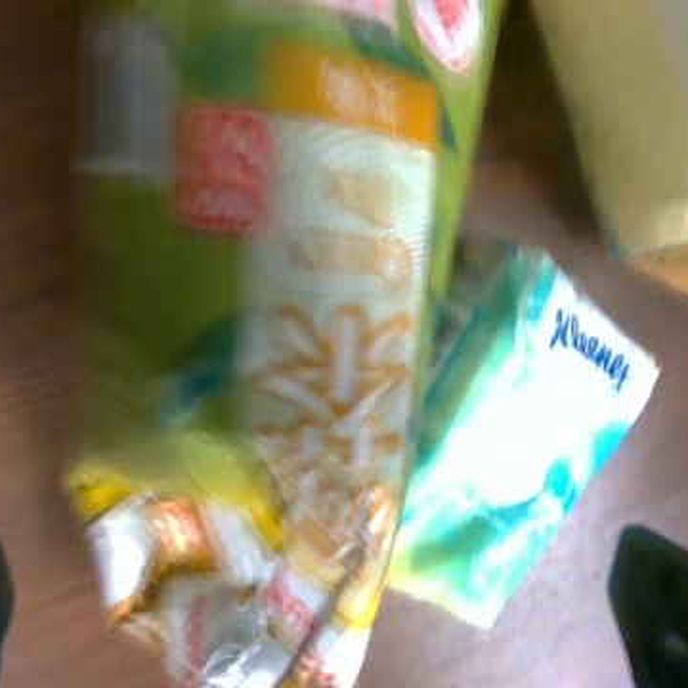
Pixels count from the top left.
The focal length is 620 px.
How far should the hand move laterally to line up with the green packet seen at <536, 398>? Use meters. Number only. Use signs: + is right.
0.045

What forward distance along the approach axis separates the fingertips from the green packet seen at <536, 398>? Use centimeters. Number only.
3.6

